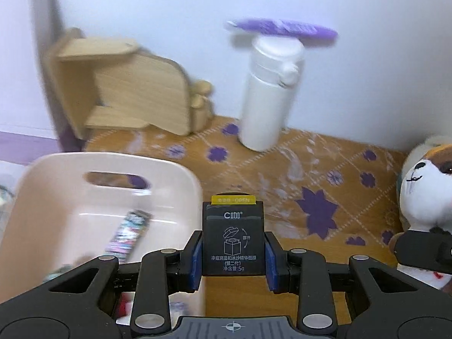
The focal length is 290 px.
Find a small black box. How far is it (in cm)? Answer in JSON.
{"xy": [234, 239], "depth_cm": 12.9}
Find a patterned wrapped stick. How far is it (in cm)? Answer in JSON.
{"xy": [128, 235], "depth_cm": 31.4}
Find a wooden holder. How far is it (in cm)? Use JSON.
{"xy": [132, 92], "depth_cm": 39.2}
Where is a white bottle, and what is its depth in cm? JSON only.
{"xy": [269, 92], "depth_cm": 33.8}
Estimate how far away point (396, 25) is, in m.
0.29
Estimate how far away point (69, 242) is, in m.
0.32
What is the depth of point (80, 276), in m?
0.08
